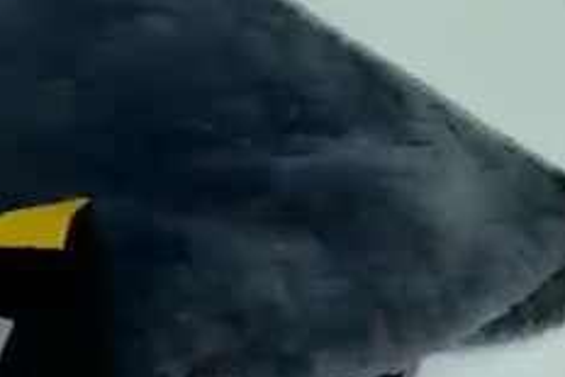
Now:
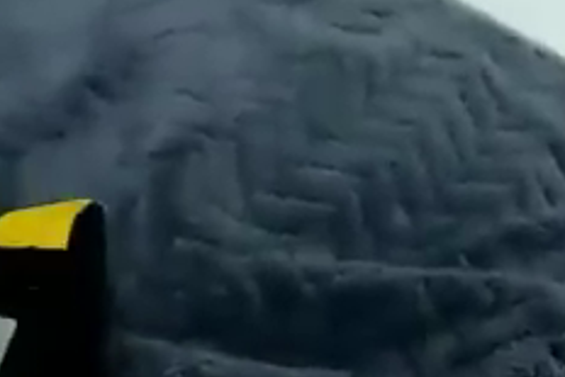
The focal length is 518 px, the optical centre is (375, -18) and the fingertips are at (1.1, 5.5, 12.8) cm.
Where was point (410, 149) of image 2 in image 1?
[131, 89]
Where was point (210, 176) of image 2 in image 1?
out of view
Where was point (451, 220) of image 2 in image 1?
[161, 162]
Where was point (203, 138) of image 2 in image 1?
out of view
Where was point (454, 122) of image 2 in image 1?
[174, 64]
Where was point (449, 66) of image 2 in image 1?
[176, 5]
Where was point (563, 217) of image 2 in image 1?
[261, 165]
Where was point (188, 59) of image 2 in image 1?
out of view
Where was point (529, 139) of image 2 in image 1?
[241, 85]
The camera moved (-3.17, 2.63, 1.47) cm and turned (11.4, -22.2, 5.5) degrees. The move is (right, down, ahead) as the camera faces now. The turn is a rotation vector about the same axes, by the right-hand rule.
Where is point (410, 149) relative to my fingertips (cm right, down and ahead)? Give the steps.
Match in image 1: (131, 89)
Lens distortion: too large to triangulate
Depth by eye ≈ 19.4 cm
Right of the camera ≈ 1.3 cm
Down from the camera ≈ 6.5 cm
From the fingertips = (right, down, depth) - fingertips = (1.3, 6.5, 19.4) - (1.1, 5.5, 12.8) = (0.2, 1.0, 6.6) cm
Is that point where the fingertips would close? no
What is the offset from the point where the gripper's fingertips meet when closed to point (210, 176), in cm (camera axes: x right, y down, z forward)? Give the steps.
Match in image 1: out of view, so can't triangulate
Depth by eye ≈ 16.3 cm
Right of the camera ≈ -5.7 cm
Down from the camera ≈ 6.7 cm
From the fingertips = (right, down, depth) - fingertips = (-5.7, 6.7, 16.3) - (1.1, 5.5, 12.8) = (-6.8, 1.2, 3.5) cm
Is that point where the fingertips would close? no
